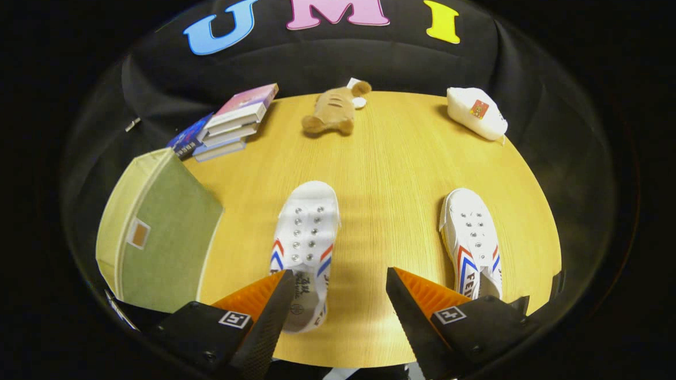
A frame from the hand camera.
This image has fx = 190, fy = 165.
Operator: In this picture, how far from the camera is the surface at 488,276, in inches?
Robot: About 6.2 inches
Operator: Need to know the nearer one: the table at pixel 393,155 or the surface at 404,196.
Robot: The surface at 404,196
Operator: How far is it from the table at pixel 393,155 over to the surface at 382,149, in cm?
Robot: About 2.8 centimetres
